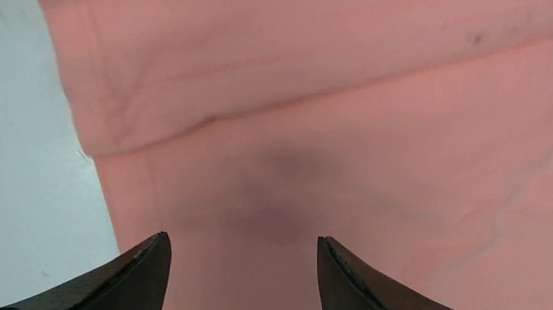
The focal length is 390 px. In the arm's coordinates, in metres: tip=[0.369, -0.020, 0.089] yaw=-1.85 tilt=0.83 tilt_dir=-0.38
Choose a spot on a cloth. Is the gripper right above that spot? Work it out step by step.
Cloth: pixel (269, 104)
Going straight down, the gripper lands at: (234, 218)
Gap right in the picture ≈ 0.019 m
Gap up in the picture ≈ 0.066 m
Picture right, in the arm's axes = (cos(yaw), sin(yaw)) = (cos(-1.85), sin(-1.85)) = (-0.276, -0.961)
Picture up, in the arm's axes = (-sin(yaw), cos(yaw)) = (0.961, -0.276)
Move = gap right × picture right + gap up × picture up = 0.019 × (-0.276, -0.961) + 0.066 × (0.961, -0.276) = (0.058, -0.036) m
New position = tip + move = (0.369, -0.020) + (0.058, -0.036) = (0.427, -0.056) m
Length of the move = √(0.058² + (-0.036)²) = 0.068 m
Lined up (within 0.02 m)? 0.068 ≥ 0.02, so no
